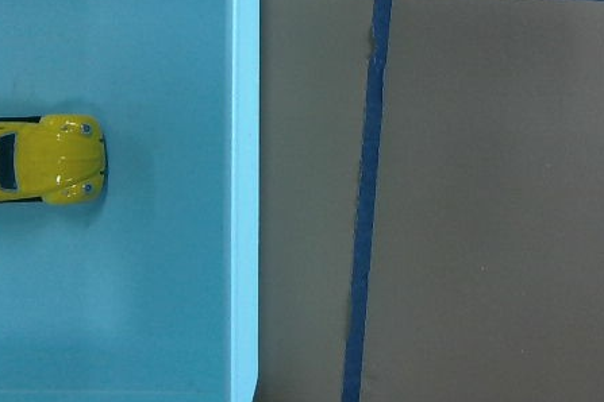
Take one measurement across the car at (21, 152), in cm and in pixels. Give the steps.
True span: about 4.3 cm
Edge pixels: (21, 119), (23, 202)
Apparent span = sqrt((23 - 21)^2 + (202 - 119)^2) = 83 px
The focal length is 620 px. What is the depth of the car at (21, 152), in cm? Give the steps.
Distance = focal length * true span / apparent span = 620 * 4.3 / 83 = 32.1 cm
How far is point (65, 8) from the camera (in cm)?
35.5
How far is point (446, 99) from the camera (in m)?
0.36
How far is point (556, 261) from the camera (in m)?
0.35
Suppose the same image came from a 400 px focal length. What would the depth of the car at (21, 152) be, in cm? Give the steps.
Distance = focal length * true span / apparent span = 400 * 4.3 / 83 = 20.7 cm
